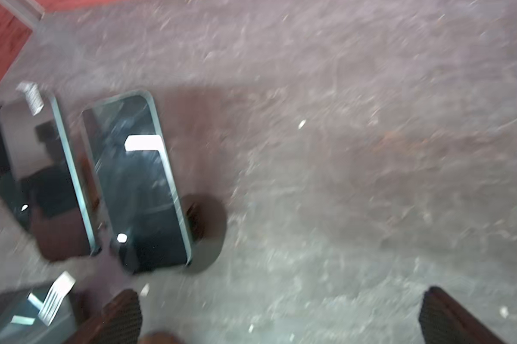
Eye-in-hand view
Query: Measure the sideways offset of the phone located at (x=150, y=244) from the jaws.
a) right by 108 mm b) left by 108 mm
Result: b)
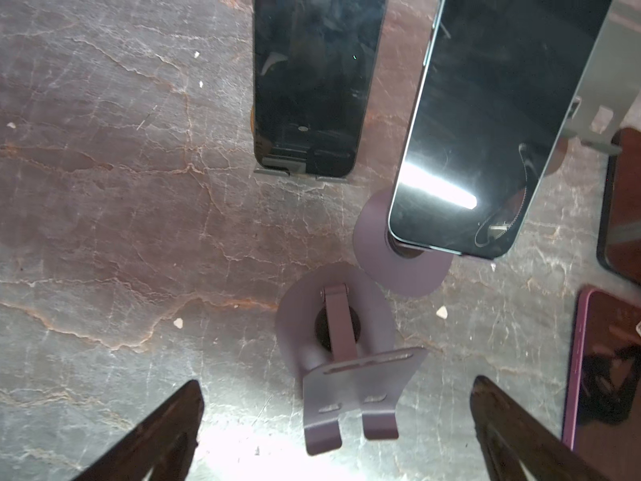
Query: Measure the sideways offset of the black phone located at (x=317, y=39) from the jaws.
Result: Left by 9 mm
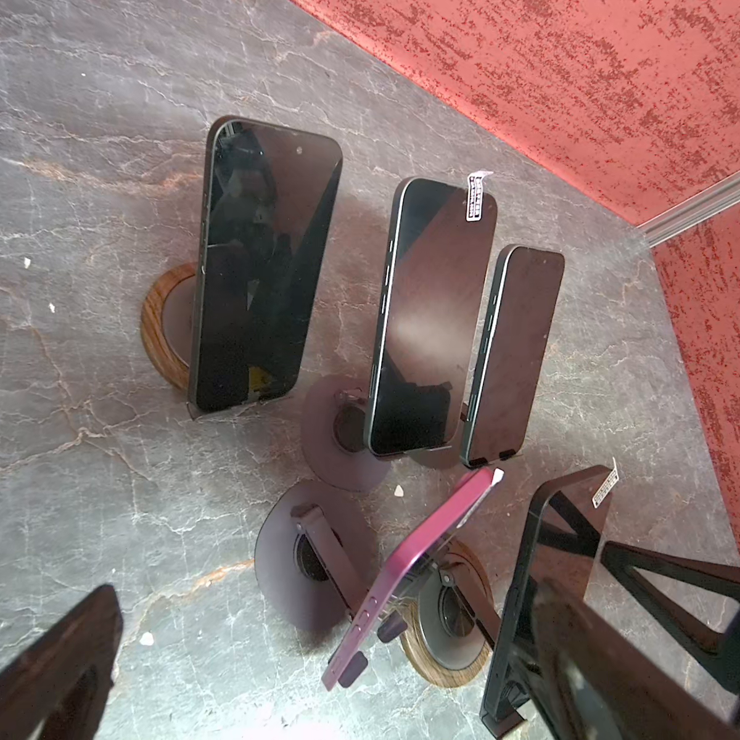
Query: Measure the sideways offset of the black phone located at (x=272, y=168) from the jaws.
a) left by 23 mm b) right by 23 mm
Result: a)
